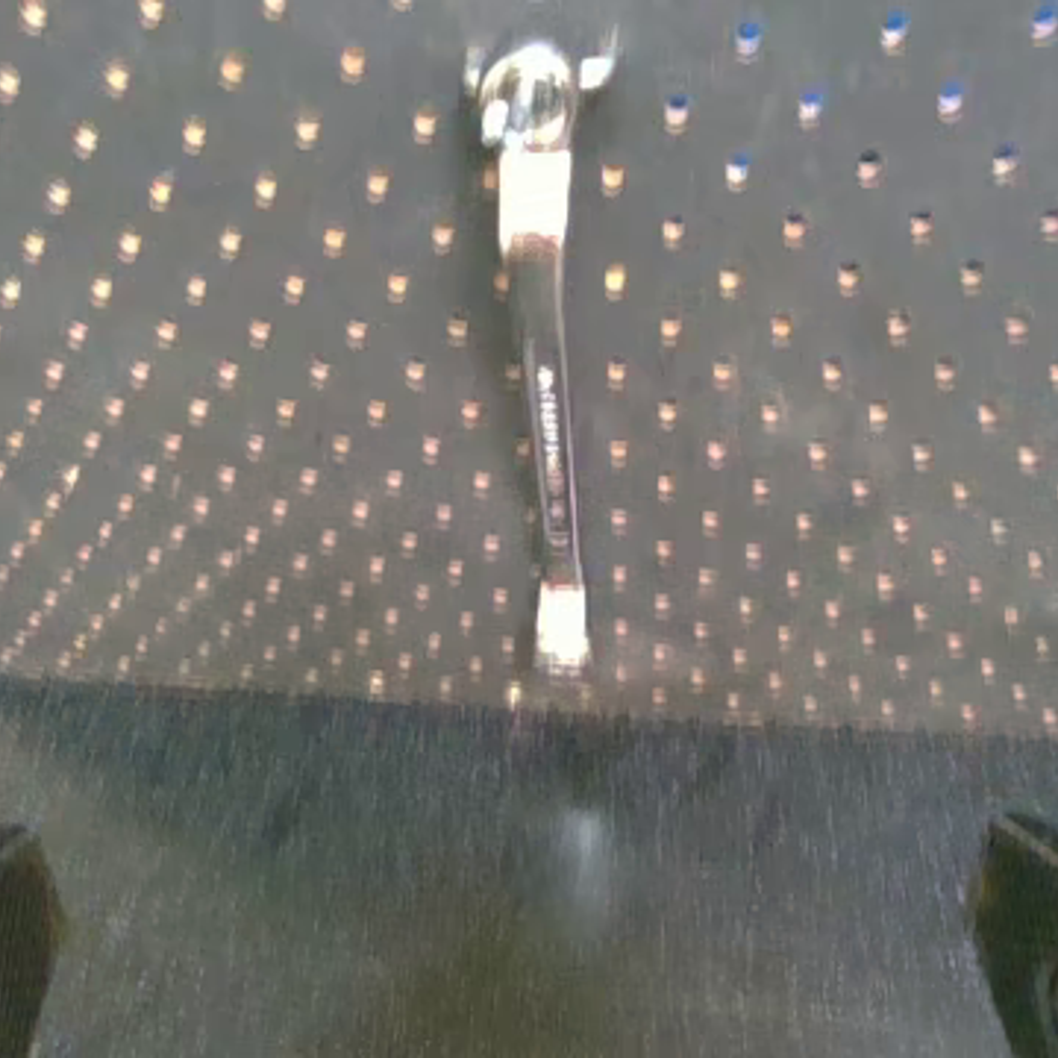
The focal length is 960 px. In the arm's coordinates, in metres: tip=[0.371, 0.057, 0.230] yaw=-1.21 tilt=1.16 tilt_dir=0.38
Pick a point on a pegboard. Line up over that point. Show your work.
Pegboard: at (13, 351)
Where the gripper would land: below the picture
Error right in the picture ~ -0.145 m
Error up in the picture ~ 0.160 m
Picture right, in the arm's axes = (cos(yaw), sin(yaw)) = (cos(-1.21), sin(-1.21)) = (0.353, -0.936)
Picture up, in the arm's axes = (-sin(yaw), cos(yaw)) = (0.936, 0.353)
Move = error right * picture right + error up * picture up = -0.145 * (0.353, -0.936) + 0.160 * (0.936, 0.353) = (0.099, 0.192) m
New position = tip + move = (0.371, 0.057) + (0.099, 0.192) = (0.470, 0.249) m
Length of the move = sqrt(0.099**2 + 0.192**2) = 0.216 m
Lined up already (within 0.02 m)? 0.216 >= 0.02, so no
